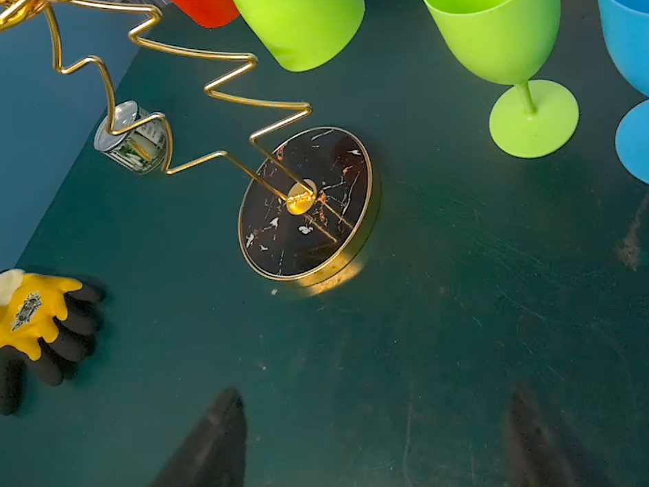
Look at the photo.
does the spot at 90,310 sit closer to the lens than the spot at 588,474 does
Answer yes or no.
no

Compare the spot at 64,431 with the spot at 401,271: which one is closer to the camera?
the spot at 401,271

What's the distance from my viewpoint to the spot at 274,243, in cm?
~45.6 centimetres

i need the depth for the spot at 425,313
(in cm)
~37.3 centimetres

Along the viewing direction, how far away is the spot at 582,381, in cm?
~30.2 centimetres

How far is it from the spot at 588,474 over to the spot at 425,313, in cm?
~30.3 centimetres

